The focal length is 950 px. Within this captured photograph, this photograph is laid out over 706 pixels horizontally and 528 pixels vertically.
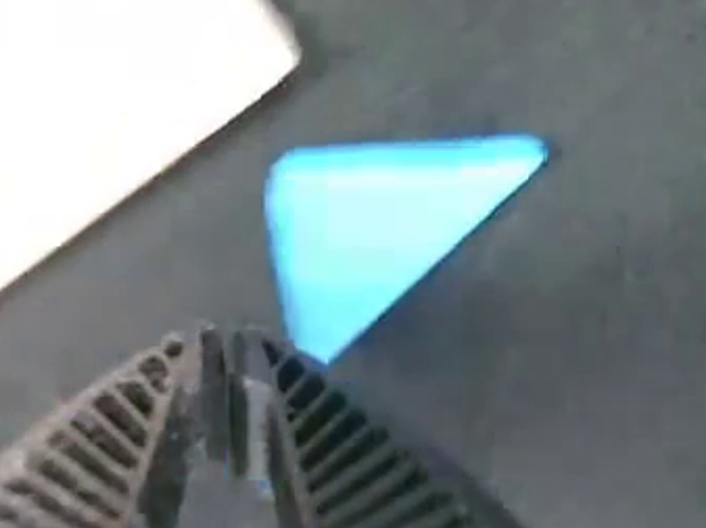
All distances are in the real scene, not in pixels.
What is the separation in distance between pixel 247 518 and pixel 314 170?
7.2 cm

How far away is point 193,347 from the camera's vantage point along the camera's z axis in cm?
12.4

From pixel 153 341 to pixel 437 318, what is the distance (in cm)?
4.6

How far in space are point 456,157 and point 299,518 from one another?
0.058 meters

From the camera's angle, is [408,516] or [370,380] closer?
[408,516]

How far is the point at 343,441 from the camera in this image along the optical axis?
11.2cm

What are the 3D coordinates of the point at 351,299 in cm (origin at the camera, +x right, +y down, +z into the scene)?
(0.0, 0.5, 14.2)

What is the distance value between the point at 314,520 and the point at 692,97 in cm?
8.3

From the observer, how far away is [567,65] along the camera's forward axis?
0.134 meters

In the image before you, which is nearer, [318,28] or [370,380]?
[318,28]

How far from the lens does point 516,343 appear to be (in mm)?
157

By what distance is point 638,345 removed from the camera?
0.519 ft

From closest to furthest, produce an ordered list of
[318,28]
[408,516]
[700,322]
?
[408,516]
[318,28]
[700,322]

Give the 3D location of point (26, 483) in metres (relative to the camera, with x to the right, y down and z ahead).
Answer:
(-0.034, 0.023, 0.097)

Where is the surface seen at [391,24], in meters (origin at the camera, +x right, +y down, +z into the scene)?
(0.005, -0.033, 0.129)

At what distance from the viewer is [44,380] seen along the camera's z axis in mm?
155

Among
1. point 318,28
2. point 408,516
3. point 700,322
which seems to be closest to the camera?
point 408,516

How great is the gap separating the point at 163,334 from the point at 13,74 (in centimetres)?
4.8

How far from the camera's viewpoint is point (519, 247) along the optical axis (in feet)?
0.485

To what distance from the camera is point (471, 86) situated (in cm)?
13.4

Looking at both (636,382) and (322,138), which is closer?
(322,138)

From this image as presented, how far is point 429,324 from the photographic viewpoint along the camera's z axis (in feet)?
0.505
